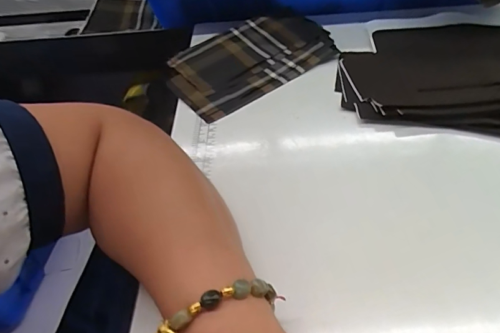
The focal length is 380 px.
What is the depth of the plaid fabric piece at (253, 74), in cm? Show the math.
Opposite edges: (178, 97), (321, 26)
True size ≈ 19.8 cm
Size in the image = √((321 − 178)² + (97 − 26)²) = 160 px
Distance = focal length × true size / size in the image = 380 × 19.8 / 160 = 47.0 cm
